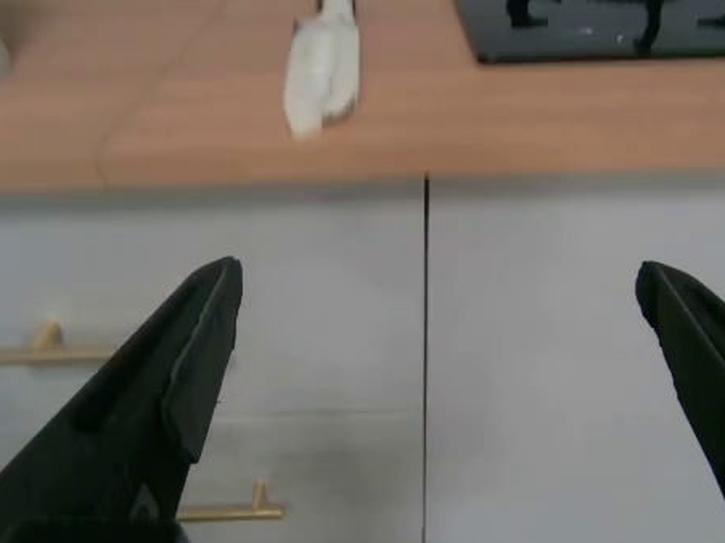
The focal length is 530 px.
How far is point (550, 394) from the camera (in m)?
0.483
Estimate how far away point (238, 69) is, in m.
0.335
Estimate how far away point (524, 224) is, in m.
0.328
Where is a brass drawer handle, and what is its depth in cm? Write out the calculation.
Location: (44, 352)
Edge pixels: (47, 322), (49, 363)
Apparent span = sqrt((49 - 47)^2 + (363 - 322)^2) = 41 px
Actual span: about 2.9 cm
Depth = focal length * actual span / apparent span = 530 * 2.9 / 41 = 37.5 cm
